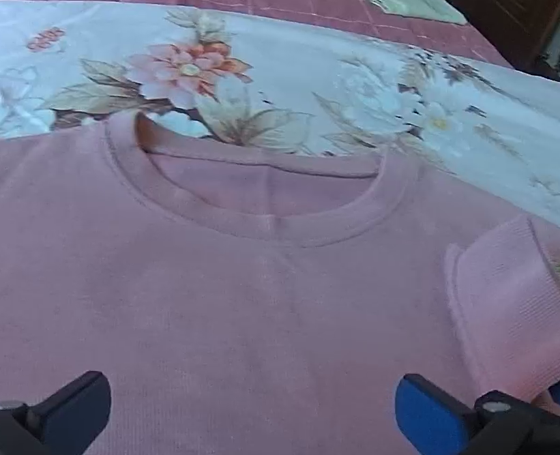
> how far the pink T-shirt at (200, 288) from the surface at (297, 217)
approximately 77 mm
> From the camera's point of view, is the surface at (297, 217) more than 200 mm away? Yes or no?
yes
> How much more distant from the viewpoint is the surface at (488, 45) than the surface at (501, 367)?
approximately 1007 mm
